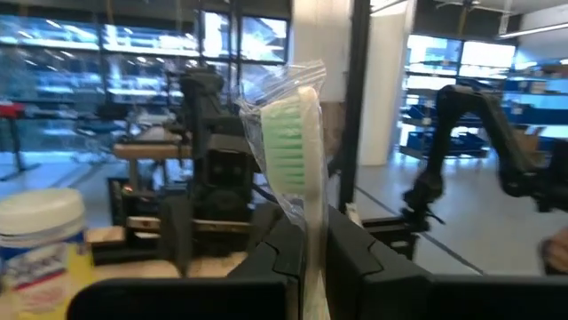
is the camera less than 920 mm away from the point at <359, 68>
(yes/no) yes
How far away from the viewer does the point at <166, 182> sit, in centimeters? roughly 283.4 cm
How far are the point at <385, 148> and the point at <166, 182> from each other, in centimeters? roughly 313.8 cm
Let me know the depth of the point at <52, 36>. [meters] roughly 3.539 m
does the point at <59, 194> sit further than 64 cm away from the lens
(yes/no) no
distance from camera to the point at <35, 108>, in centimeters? roughly 361.3 cm
